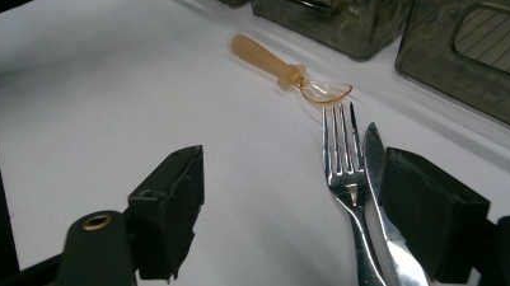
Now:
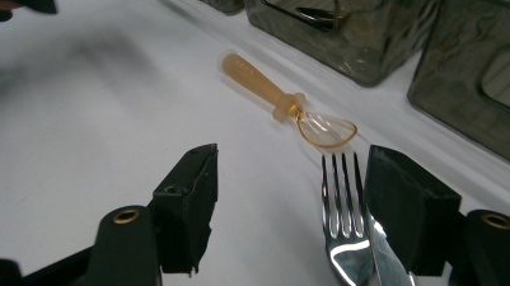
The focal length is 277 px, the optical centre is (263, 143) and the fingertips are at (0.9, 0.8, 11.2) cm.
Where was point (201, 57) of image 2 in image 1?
[209, 42]
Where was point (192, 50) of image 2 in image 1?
[201, 36]
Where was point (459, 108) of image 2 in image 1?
[440, 73]
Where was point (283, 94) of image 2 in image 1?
[286, 65]
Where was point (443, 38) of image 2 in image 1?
[421, 7]
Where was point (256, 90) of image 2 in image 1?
[261, 65]
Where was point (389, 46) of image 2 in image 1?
[378, 22]
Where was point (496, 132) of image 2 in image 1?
[472, 89]
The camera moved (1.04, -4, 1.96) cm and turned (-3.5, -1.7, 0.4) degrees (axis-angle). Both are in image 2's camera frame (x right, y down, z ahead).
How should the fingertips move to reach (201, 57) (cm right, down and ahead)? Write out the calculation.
In image 1: (209, 42)
Lens distortion: small
Corrected for the turn = (209, 42) rotated by (3.5, 1.7, -0.4) degrees = (215, 23)
Parallax in y = 23 − 57 = -34 px
Pixels from centre = 23 − 143 = -120 px
Depth = (focal length × move down − pixels from centre × move ahead) ÷ parallax = (277 × (-4) − (-120) × 1.96) ÷ (-34) = (-1108 − (-235.2)) ÷ (-34) = -872.8 ÷ (-34) = 25.7 cm
Right of the camera = (x − centre x) × depth ÷ focal length = (201 − 263) × 25.7 ÷ 277 = -5.8 cm
Down from the camera = (y − centre y) × depth ÷ focal length = (57 − 143) × 25.7 ÷ 277 = -8.0 cm
From the fingertips = (right, down, depth) − fingertips = (-5.8, -8.0, 25.7) − (0.9, 0.8, 11.2) = (-6.7, -8.8, 14.5) cm
Between the fingers? no
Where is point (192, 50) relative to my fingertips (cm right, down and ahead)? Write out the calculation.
In image 1: (201, 36)
Lens distortion: small
Corrected for the turn = (201, 36) rotated by (3.5, 1.7, -0.4) degrees = (207, 17)
Parallax in y = 17 − 50 = -33 px
Pixels from centre = 17 − 143 = -126 px
Depth = (focal length × move down − pixels from centre × move ahead) ÷ parallax = (277 × (-4) − (-126) × 1.96) ÷ (-33) = (-1108 − (-246.96)) ÷ (-33) = -861.04 ÷ (-33) = 26.1 cm
Right of the camera = (x − centre x) × depth ÷ focal length = (192 − 263) × 26.1 ÷ 277 = -6.7 cm
Down from the camera = (y − centre y) × depth ÷ focal length = (50 − 143) × 26.1 ÷ 277 = -8.8 cm
From the fingertips = (right, down, depth) − fingertips = (-6.7, -8.8, 26.1) − (0.9, 0.8, 11.2) = (-7.6, -9.6, 14.9) cm
Between the fingers? no
